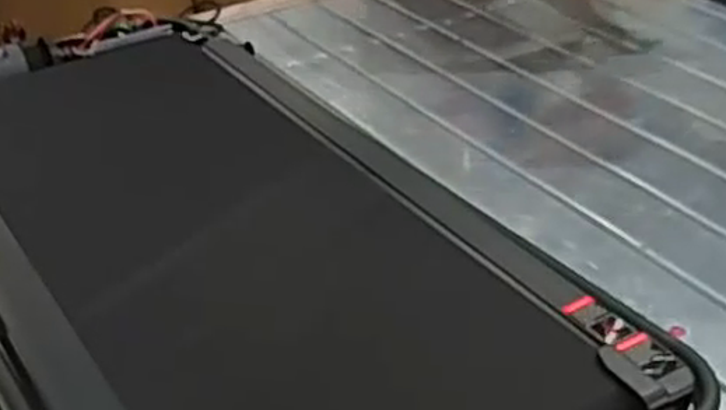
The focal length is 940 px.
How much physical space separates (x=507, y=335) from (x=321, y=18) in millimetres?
1047

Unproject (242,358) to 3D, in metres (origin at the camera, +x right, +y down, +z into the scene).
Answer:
(-0.115, 0.147, 0.878)

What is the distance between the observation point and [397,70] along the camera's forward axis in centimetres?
161.3

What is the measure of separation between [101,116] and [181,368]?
0.57 metres

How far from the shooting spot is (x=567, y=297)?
925 millimetres

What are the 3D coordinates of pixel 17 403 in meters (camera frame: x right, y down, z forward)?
(-0.325, 0.186, 0.848)

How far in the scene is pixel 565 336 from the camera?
87.7 centimetres

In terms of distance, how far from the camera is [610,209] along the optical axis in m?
1.29

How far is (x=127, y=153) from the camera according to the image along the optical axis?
126.6 centimetres

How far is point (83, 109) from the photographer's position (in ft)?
4.39

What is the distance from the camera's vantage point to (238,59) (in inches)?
56.87

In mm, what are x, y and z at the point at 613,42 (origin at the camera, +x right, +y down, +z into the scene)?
(428, -275, 1700)

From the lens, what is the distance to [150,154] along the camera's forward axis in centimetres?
126.5

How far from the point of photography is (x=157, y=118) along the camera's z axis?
1.31 metres
